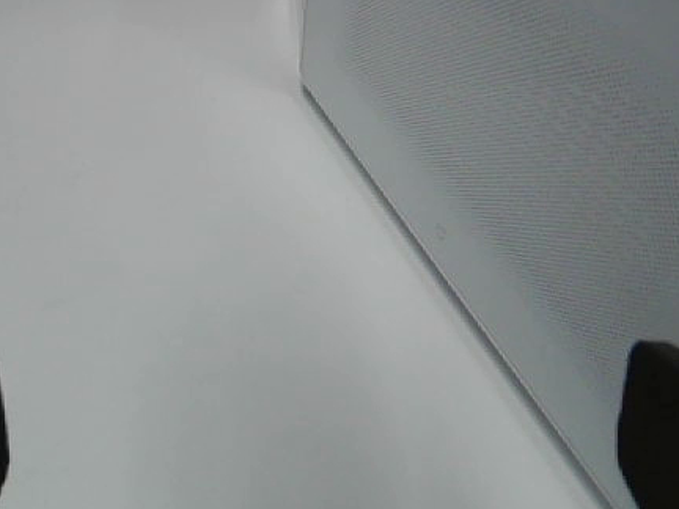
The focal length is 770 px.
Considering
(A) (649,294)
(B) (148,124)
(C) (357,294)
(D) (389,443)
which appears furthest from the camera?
(B) (148,124)

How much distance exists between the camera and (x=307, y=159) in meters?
0.510

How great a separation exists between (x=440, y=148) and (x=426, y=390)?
0.128 meters

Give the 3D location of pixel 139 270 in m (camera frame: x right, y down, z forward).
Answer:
(-0.115, 0.009, 0.445)

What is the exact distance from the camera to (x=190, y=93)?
21.24 inches

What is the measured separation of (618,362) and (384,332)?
13.1 centimetres

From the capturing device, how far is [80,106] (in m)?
0.523

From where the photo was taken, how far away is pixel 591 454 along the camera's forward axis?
388mm

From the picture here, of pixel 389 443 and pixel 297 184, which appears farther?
pixel 297 184

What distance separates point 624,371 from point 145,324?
242mm

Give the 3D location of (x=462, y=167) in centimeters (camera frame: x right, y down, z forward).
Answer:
(6.3, -4.5, 39.9)

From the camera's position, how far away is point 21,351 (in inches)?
16.02

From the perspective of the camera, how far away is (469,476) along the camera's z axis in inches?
15.32

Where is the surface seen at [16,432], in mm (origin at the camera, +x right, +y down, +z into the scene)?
(-156, 86, 380)

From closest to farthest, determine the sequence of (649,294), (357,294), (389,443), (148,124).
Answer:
(649,294) → (389,443) → (357,294) → (148,124)

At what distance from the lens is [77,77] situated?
0.540m

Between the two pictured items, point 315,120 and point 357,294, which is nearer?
point 357,294

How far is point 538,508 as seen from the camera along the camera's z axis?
383 millimetres

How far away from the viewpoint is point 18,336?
41.2 centimetres

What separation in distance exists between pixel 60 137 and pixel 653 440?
1.513 feet

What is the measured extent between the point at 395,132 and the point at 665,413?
351mm

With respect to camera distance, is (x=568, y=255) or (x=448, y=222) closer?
(x=568, y=255)

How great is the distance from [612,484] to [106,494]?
23.6 centimetres
